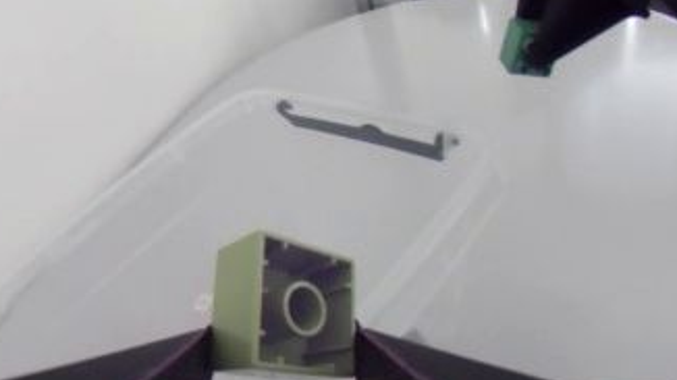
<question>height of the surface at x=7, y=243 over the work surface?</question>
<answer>It's 2.3 in up.</answer>
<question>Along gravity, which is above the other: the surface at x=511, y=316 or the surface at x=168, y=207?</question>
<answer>It's the surface at x=168, y=207.</answer>
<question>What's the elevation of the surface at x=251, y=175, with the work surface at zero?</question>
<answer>Its height is 5.1 in.</answer>
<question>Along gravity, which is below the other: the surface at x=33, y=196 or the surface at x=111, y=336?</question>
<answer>It's the surface at x=33, y=196.</answer>
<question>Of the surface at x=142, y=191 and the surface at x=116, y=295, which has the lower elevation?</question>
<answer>The surface at x=116, y=295 is lower.</answer>
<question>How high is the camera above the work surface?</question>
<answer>The camera is at 11.8 in.</answer>
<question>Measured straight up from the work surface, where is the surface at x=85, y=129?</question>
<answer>Its height is 3.7 in.</answer>
